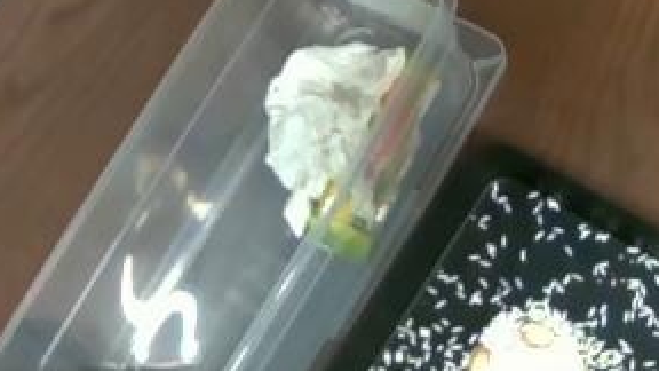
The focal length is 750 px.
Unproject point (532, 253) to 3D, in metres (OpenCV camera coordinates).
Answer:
(0.119, 0.040, 0.424)

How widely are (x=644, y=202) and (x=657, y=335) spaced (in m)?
0.08

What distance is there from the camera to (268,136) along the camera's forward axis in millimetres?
509

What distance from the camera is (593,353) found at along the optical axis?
0.39 meters

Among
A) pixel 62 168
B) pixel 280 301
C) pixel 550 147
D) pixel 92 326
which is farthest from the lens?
pixel 62 168

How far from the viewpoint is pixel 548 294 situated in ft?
1.36

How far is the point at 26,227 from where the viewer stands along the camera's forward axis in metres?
0.59

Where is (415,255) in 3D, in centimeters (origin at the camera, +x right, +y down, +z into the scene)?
(5.4, 4.3, 45.2)

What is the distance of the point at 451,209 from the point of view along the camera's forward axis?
1.477 feet

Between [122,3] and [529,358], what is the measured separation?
1.375 feet

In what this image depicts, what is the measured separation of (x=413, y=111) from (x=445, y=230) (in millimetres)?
76

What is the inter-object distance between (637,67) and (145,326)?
352mm

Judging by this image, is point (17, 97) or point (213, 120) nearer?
point (213, 120)

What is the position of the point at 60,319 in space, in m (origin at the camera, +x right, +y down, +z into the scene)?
(-0.150, 0.076, 0.455)

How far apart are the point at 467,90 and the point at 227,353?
0.23m

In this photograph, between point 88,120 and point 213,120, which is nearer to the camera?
point 213,120

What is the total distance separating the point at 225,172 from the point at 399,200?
4.99 inches

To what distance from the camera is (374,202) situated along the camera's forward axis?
44.3 cm

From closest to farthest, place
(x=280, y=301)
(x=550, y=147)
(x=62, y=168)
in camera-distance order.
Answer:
1. (x=280, y=301)
2. (x=550, y=147)
3. (x=62, y=168)

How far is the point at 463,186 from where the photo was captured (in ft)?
1.48

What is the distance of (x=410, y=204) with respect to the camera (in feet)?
1.49

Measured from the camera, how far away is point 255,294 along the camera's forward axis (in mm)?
488

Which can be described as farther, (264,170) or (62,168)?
(62,168)
